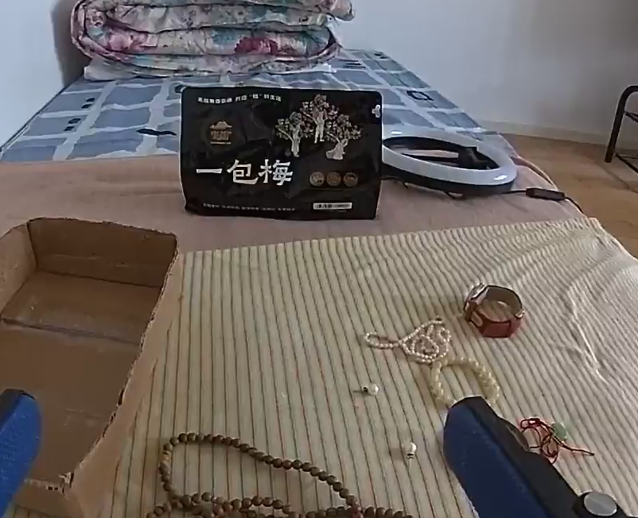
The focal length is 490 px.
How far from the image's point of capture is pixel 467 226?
23.88 inches

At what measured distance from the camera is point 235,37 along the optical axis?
3.896 feet

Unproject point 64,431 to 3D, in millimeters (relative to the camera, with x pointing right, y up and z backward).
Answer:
(-174, -123, -294)

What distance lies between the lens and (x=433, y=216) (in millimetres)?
622

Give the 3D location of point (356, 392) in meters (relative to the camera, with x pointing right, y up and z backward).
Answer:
(0.031, -0.102, -0.367)

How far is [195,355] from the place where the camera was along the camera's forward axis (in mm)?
384

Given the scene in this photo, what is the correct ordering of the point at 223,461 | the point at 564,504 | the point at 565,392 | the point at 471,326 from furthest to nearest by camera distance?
the point at 471,326, the point at 565,392, the point at 223,461, the point at 564,504

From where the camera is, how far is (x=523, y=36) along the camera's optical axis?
1.80 m

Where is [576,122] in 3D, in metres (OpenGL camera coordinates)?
(1.255, 0.635, -2.064)

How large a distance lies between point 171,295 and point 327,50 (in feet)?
3.54

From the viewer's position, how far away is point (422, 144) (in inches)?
33.52

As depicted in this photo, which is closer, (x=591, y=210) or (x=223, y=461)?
(x=223, y=461)

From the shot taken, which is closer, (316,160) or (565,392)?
(565,392)

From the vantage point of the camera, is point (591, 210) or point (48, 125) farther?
point (591, 210)

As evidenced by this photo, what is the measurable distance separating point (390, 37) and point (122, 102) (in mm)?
1141

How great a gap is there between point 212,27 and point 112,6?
0.27 meters

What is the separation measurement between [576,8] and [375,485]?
7.240 feet

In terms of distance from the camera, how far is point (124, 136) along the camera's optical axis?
2.580ft

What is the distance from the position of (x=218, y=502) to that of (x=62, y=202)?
461 millimetres

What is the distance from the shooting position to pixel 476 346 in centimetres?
42.3

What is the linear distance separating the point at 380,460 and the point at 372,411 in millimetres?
42

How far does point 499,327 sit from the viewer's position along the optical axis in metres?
0.43

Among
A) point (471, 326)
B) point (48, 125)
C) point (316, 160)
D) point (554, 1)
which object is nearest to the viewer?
point (471, 326)
